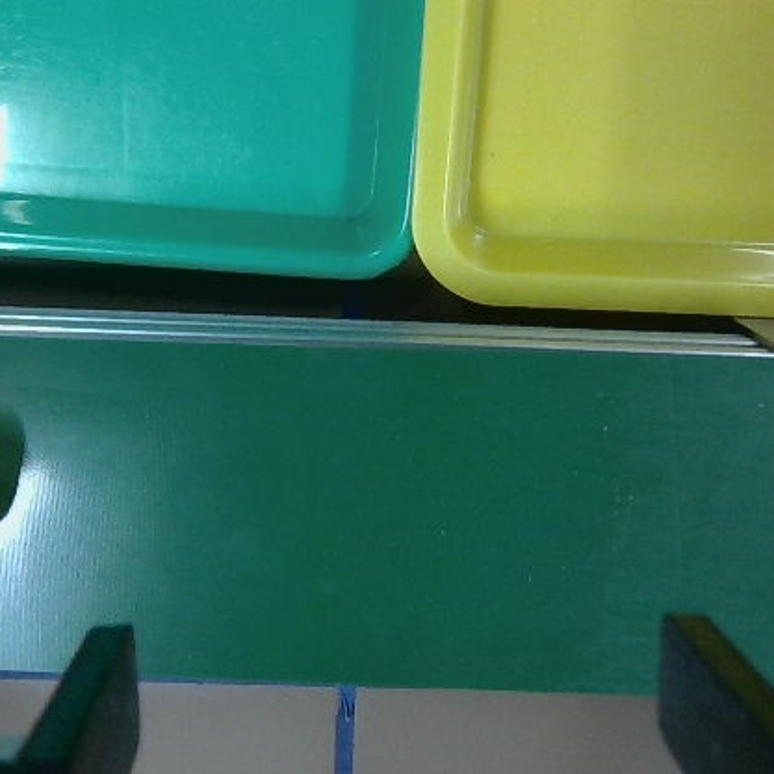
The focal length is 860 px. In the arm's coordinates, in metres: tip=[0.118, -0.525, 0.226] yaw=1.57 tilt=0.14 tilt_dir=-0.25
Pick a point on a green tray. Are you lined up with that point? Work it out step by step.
Green tray: at (136, 73)
Where the gripper would land: (376, 381)
Offset right in the picture ≈ -0.094 m
Offset up in the picture ≈ 0.114 m
Picture right, in the arm's axes = (cos(yaw), sin(yaw)) = (cos(1.57), sin(1.57)) = (0.001, 1.000)
Picture up, in the arm's axes = (-sin(yaw), cos(yaw)) = (-1.000, 0.001)
Move = offset right × picture right + offset up × picture up = -0.094 × (0.001, 1.000) + 0.114 × (-1.000, 0.001) = (-0.114, -0.094) m
New position = tip + move = (0.118, -0.525) + (-0.114, -0.094) = (0.004, -0.619) m
Length of the move = √((-0.114)² + (-0.094)²) = 0.148 m
Lined up (within 0.02 m)? 0.148 ≥ 0.02, so no
